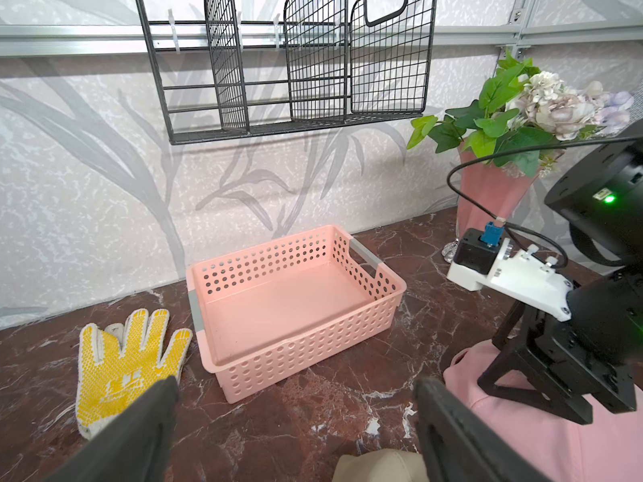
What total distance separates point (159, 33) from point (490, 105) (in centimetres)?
46.0

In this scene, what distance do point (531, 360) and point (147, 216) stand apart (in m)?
0.563

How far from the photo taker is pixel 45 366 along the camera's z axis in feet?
1.199

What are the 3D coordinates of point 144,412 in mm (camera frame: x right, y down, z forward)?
(-50, 46, 72)

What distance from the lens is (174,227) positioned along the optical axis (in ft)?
1.662

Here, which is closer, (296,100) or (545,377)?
(545,377)

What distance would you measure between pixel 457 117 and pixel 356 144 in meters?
0.234

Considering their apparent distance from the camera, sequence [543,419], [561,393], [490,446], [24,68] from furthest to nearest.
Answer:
[24,68]
[543,419]
[561,393]
[490,446]

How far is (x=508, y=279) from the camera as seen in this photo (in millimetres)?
256

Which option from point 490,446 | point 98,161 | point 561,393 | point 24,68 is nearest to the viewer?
point 490,446

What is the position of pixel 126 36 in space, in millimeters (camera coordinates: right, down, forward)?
(-264, -258, 337)

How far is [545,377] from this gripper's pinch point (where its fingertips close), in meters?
0.229

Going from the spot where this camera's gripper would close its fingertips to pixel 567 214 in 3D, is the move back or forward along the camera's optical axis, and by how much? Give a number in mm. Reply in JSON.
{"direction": "forward", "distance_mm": 107}

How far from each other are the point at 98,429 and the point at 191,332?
0.150 metres

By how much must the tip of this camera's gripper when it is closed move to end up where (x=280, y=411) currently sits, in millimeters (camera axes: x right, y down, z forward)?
(-44, 152, 244)

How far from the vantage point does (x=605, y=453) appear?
247 millimetres

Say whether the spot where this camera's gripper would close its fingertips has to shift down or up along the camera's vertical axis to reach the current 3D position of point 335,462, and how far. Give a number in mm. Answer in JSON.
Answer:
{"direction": "down", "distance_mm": 178}

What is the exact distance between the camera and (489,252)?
25.2cm

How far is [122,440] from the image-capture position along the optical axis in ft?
0.206

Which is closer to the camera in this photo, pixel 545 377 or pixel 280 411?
pixel 545 377

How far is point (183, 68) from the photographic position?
398 millimetres

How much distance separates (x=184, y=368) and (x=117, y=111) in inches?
15.06

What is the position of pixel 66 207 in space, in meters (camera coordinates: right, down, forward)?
(-0.425, -0.052, 0.407)

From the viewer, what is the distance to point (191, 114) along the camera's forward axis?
42.1 cm

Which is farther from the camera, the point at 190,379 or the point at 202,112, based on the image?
the point at 202,112

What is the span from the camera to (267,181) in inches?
22.03

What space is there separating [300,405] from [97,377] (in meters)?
0.282
